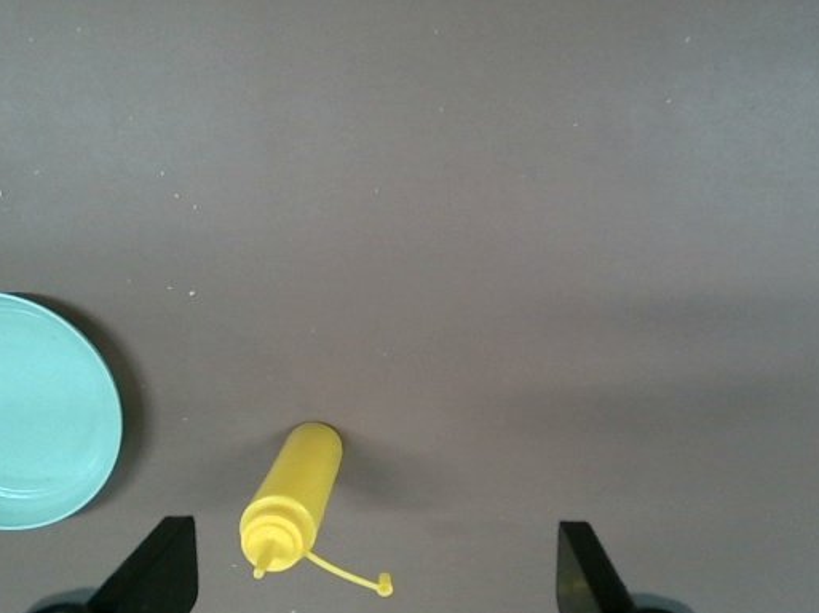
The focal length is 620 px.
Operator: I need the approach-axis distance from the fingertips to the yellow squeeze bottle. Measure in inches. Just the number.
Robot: 7.9
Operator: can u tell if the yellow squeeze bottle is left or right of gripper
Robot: left
